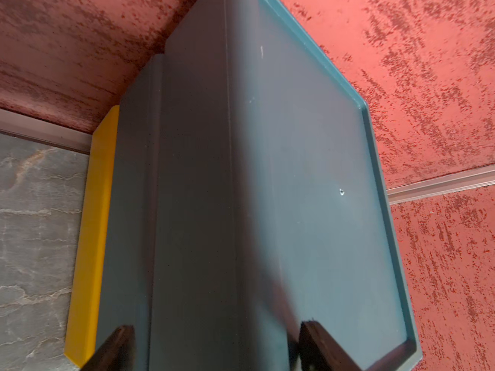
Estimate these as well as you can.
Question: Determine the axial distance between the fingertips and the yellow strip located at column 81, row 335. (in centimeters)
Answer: 6 cm

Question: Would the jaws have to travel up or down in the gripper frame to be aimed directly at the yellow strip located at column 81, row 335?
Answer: down

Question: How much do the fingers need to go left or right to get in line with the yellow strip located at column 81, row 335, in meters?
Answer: left: 0.10 m

